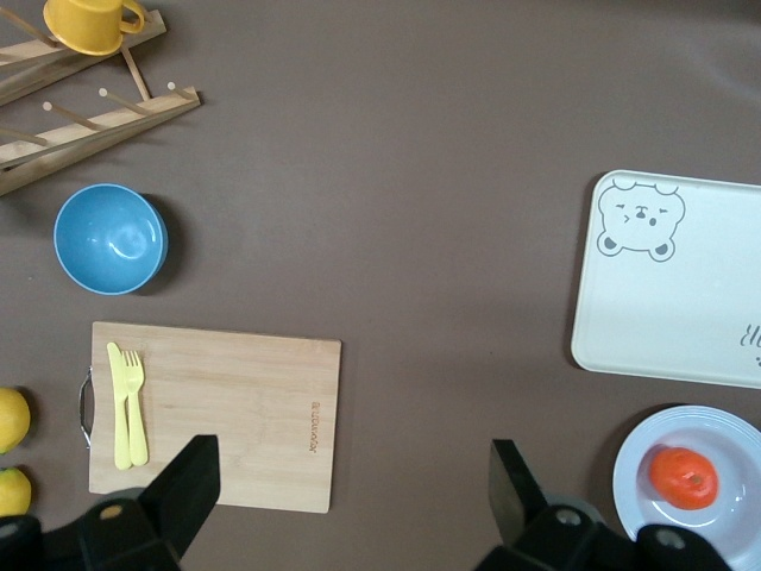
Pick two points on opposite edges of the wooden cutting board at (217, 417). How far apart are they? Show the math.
Actual size ≈ 32.2 cm
Edges: (96, 407), (334, 427)
Apparent size = √((334 − 96)² + (427 − 407)²) = 239 px
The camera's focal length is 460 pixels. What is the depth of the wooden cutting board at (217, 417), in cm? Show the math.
Distance = focal length × actual size ÷ apparent size = 460 × 32.2 ÷ 239 = 62.0 cm
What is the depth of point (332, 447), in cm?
61.9
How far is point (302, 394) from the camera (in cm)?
61.1
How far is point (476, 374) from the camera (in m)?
0.621
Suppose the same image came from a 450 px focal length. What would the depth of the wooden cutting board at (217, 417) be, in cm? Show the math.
Distance = focal length × actual size ÷ apparent size = 450 × 32.2 ÷ 239 = 60.6 cm
